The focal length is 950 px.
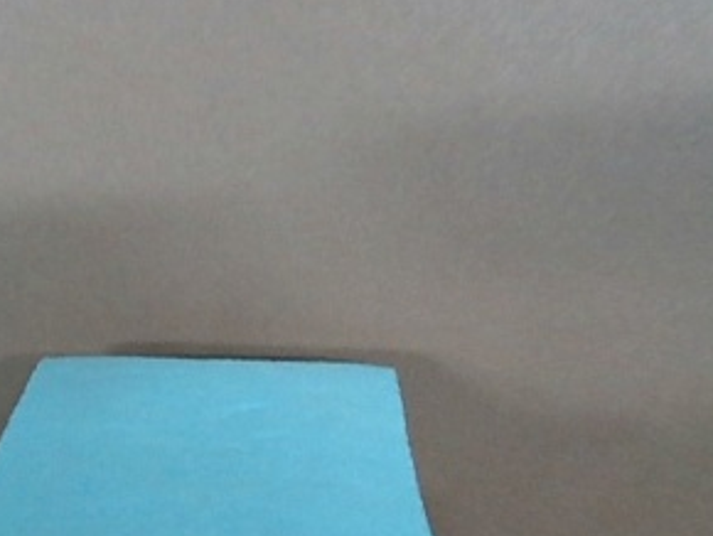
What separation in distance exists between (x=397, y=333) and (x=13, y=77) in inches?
3.37

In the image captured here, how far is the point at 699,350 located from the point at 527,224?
41mm

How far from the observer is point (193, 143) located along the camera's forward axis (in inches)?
6.77

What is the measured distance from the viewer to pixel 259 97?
0.17 m

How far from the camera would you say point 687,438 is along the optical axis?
0.625 ft

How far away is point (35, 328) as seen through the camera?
0.18 metres

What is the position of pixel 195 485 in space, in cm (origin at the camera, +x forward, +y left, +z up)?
(12.5, 2.1, -2.8)

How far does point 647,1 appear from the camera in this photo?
0.561 feet

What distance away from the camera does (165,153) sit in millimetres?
172

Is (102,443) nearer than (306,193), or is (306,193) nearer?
(102,443)

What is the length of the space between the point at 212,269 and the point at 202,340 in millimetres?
14

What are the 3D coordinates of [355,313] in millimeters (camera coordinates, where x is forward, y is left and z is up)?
(181, 1, -8)

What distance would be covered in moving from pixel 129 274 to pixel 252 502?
6.7 centimetres

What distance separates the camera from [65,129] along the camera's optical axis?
17.0cm

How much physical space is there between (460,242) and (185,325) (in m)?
0.05

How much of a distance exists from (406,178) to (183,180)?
4.1 cm

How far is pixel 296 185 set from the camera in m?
0.17

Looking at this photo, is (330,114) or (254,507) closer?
(254,507)

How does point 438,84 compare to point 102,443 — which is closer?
point 102,443

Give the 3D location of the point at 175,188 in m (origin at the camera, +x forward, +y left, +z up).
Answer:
(0.173, 0.034, 0.015)

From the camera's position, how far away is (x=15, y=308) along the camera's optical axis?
17.7 centimetres
